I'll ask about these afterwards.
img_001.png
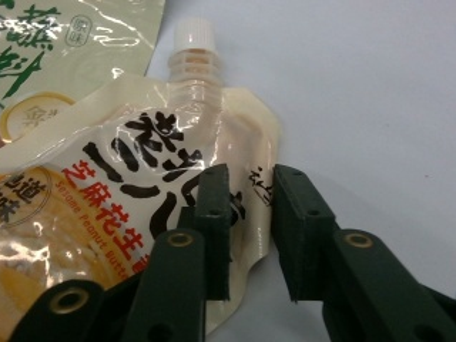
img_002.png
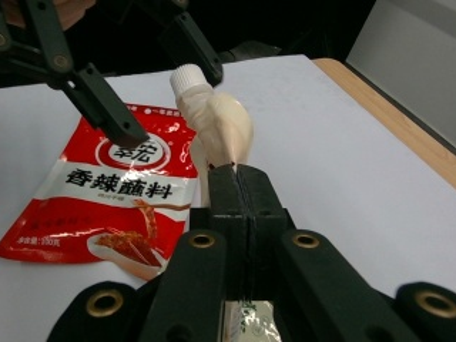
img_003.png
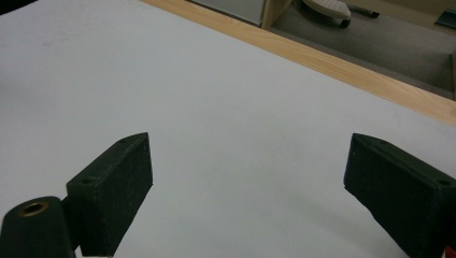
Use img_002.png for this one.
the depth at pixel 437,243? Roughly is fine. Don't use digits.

Thirty-three centimetres.

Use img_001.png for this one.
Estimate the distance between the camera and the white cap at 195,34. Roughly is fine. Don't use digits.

Twelve centimetres.

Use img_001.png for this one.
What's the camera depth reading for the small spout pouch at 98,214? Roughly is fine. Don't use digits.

Eight centimetres.

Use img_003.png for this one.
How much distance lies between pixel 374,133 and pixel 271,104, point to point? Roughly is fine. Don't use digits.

Thirteen centimetres.

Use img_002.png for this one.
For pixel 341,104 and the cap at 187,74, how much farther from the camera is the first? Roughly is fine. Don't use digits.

Thirty-two centimetres.

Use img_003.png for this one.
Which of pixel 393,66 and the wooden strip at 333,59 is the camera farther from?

Pixel 393,66.

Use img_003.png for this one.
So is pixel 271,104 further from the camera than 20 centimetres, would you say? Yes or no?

Yes.

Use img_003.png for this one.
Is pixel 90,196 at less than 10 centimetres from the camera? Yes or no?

Yes.

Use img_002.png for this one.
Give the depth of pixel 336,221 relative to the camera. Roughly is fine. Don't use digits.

Thirty-three centimetres.

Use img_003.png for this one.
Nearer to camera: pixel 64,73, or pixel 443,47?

Pixel 64,73.

